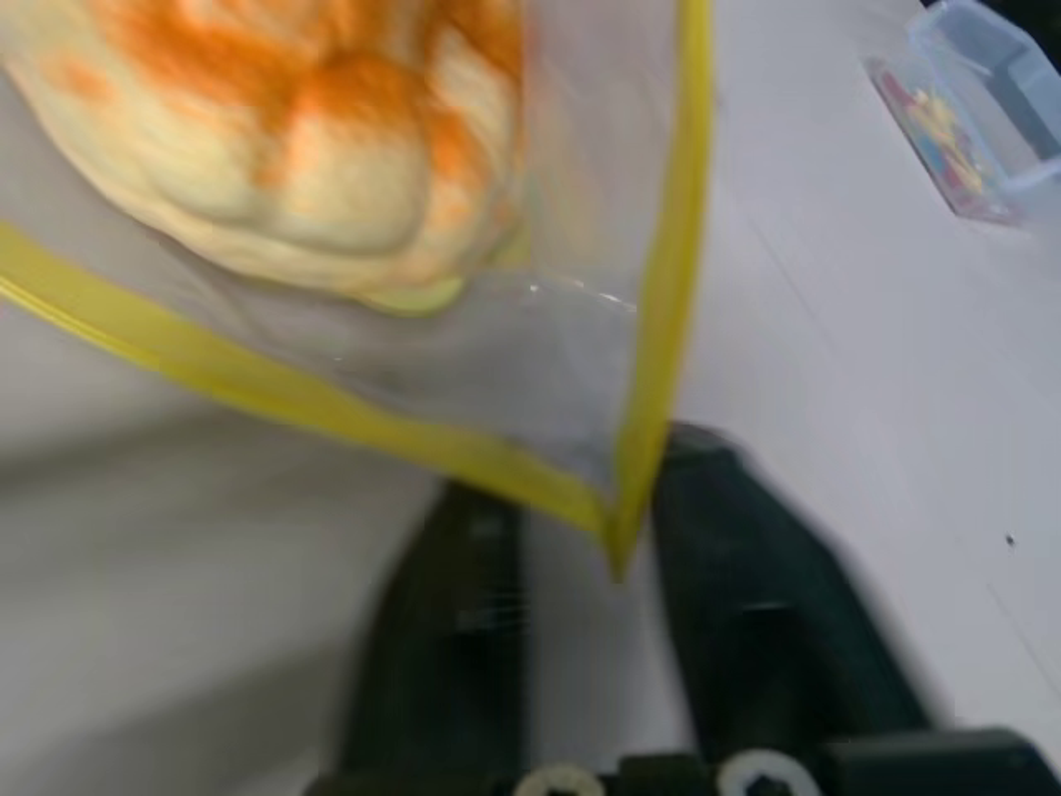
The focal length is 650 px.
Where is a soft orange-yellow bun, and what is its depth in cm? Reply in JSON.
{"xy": [322, 145], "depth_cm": 7.4}
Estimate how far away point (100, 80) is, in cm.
7.1
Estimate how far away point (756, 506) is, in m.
0.073
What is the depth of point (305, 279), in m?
0.090
